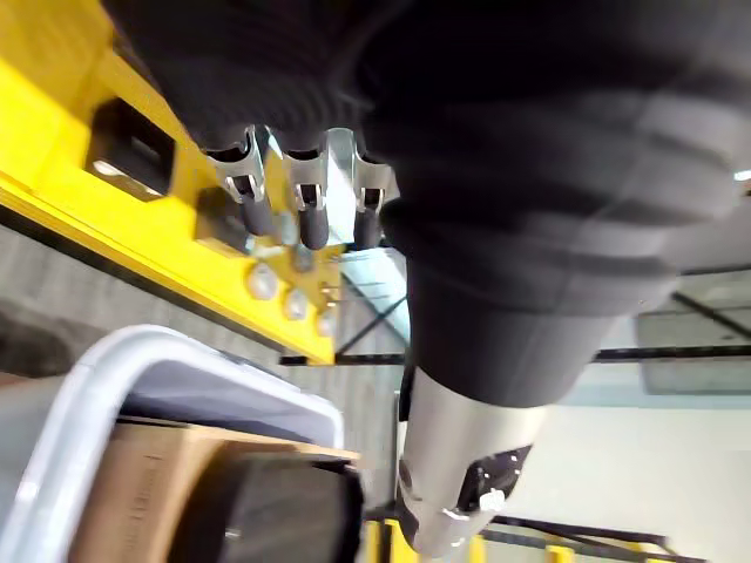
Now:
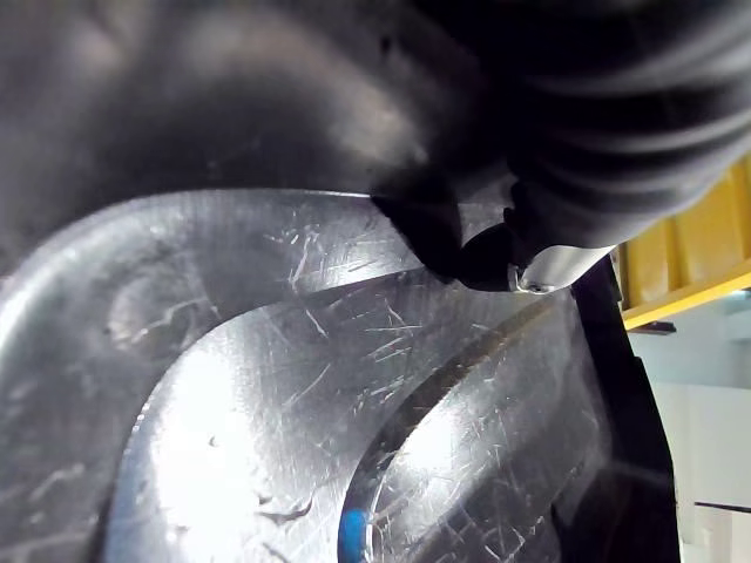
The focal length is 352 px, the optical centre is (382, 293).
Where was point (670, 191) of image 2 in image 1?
moved
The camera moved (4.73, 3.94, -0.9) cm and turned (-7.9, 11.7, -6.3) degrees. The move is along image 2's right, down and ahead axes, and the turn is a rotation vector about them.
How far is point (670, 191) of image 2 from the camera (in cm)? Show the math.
Match in image 1: it moved, so can't triangulate
Depth ≈ 4.5 cm
